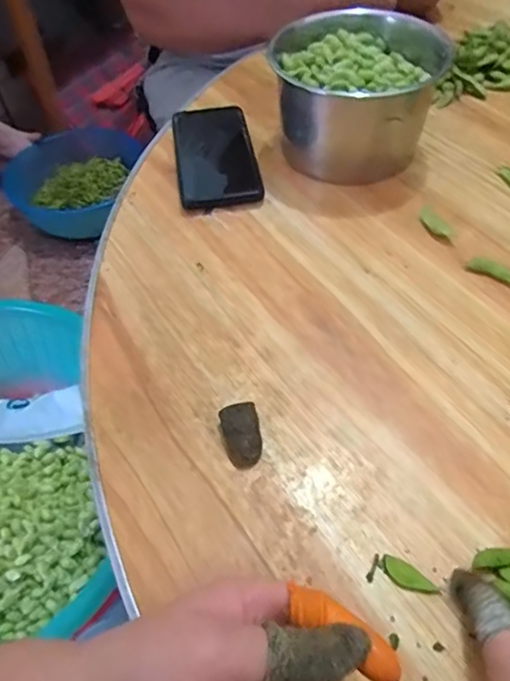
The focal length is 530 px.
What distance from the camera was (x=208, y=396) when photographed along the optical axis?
36.7 centimetres

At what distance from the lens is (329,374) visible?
0.38 meters

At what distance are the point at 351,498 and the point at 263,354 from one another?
12.2 cm

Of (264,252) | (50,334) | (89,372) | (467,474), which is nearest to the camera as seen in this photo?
(467,474)

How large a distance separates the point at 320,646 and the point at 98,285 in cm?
32.2

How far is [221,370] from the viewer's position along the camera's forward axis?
380 mm

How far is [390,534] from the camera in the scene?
0.998ft

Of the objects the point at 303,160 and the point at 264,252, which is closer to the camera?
the point at 264,252

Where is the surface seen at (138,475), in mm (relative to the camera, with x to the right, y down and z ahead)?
(-73, 84, 325)

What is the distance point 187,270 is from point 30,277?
1.30 m

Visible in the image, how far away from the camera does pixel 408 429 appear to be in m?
0.35

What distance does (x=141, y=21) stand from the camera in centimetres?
81.4

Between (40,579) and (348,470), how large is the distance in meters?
0.34

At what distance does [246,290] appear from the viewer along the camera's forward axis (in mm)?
429

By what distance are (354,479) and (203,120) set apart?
0.79 m

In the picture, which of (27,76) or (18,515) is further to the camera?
(27,76)

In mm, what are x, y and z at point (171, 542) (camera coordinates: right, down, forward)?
(-49, 118, 302)

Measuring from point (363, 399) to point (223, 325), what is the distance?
118mm

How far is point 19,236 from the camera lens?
1.70 metres

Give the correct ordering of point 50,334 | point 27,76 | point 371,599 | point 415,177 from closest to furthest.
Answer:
point 371,599 → point 415,177 → point 50,334 → point 27,76

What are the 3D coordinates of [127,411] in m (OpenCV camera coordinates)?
(-0.087, 0.048, 0.355)

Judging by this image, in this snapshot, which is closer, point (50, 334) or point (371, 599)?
point (371, 599)

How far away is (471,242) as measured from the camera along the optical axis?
454 mm
